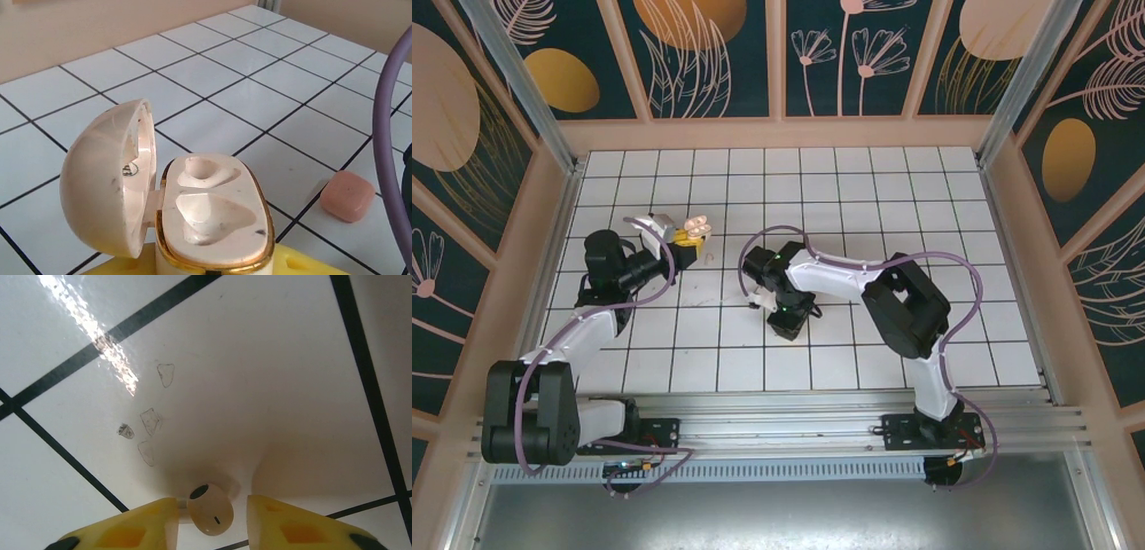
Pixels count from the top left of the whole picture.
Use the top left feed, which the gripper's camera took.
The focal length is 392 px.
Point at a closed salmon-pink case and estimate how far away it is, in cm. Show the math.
Location: (348, 196)
Endpoints: (326, 184), (367, 209)
Apparent size = √((367 - 326)² + (209 - 184)²) = 48 px
Real size ≈ 4.5 cm
Distance = focal length × real size / apparent size = 392 × 4.5 / 48 = 36.8 cm
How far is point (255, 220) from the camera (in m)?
0.07
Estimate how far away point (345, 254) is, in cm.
34.9
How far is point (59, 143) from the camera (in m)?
0.43
